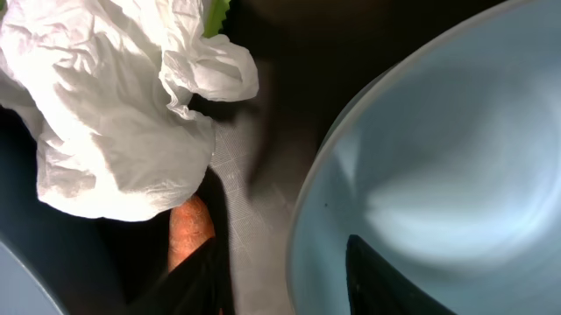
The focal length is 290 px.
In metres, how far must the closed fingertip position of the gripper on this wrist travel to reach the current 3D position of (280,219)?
0.026

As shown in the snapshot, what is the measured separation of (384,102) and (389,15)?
0.095ft

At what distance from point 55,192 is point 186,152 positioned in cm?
3.2

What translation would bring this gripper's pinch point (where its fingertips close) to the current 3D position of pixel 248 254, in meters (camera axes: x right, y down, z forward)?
(-0.013, 0.008, 0.031)

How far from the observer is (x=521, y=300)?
11.4cm

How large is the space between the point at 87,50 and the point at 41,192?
0.120ft

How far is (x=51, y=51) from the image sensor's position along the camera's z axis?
0.066 meters

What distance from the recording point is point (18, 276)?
5.09 inches

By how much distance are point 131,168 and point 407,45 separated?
93mm

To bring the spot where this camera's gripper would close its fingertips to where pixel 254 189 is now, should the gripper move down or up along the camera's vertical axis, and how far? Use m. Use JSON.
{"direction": "up", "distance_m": 0.021}

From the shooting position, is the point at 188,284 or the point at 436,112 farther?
the point at 436,112

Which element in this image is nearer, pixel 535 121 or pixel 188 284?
pixel 188 284

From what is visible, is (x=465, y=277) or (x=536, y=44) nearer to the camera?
(x=536, y=44)

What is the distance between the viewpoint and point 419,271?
0.123 meters

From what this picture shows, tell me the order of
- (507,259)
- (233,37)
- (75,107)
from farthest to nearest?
(507,259) > (233,37) > (75,107)

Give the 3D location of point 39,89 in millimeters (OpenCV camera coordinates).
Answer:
(-56, -16, 67)

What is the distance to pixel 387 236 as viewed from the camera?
0.385ft

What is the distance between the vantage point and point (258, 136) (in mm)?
107

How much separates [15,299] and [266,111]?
150 millimetres

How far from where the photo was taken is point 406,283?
0.205 ft

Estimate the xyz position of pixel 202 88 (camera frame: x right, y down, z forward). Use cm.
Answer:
(-1.9, -1.7, 7.3)

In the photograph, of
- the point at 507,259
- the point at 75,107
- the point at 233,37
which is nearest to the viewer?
the point at 75,107

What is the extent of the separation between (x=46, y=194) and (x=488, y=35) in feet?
0.408

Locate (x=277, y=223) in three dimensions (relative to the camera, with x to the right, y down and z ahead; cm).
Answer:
(0.0, 2.8, 12.0)

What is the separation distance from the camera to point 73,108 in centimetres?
6.6

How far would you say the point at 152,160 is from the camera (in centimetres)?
7.3

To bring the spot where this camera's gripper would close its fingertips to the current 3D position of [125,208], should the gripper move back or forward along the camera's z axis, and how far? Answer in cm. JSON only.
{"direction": "back", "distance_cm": 2.5}
